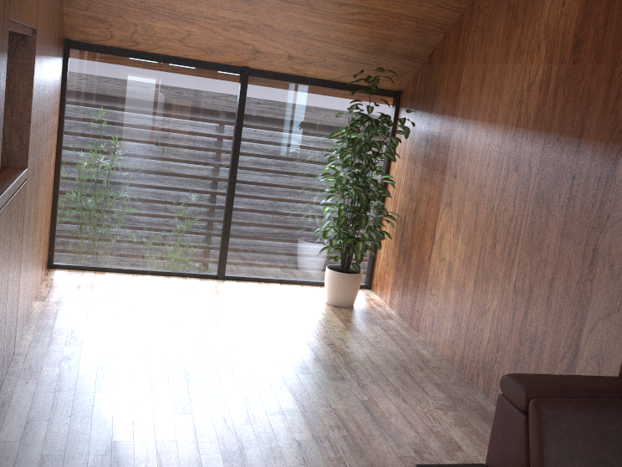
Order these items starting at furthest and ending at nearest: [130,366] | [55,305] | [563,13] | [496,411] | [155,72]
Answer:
1. [155,72]
2. [55,305]
3. [130,366]
4. [563,13]
5. [496,411]

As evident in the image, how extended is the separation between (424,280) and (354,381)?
45.8 inches

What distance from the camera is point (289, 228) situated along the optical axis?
5619mm

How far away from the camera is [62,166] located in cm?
515

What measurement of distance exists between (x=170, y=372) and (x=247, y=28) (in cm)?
230

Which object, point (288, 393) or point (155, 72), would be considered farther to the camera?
point (155, 72)

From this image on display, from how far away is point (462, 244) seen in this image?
435cm

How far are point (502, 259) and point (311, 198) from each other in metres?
2.03

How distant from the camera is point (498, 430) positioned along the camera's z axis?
2.70 metres

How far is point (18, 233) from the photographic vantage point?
346 centimetres

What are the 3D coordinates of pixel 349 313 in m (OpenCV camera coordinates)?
(0.26, 0.55, 5.13)

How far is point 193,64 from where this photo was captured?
204 inches

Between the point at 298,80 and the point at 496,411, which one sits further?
the point at 298,80

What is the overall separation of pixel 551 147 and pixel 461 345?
1330 mm

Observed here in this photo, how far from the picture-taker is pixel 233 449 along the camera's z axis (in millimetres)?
3039

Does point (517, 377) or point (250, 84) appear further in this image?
point (250, 84)

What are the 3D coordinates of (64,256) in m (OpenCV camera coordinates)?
(-1.71, 0.16, 5.29)

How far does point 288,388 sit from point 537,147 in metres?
1.73

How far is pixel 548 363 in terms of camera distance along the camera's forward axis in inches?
134

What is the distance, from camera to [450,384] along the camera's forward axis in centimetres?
405

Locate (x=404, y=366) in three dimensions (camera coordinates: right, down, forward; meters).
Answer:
(0.54, 0.76, 4.24)

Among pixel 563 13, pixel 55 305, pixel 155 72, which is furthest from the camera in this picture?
pixel 155 72

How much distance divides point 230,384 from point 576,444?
178 cm
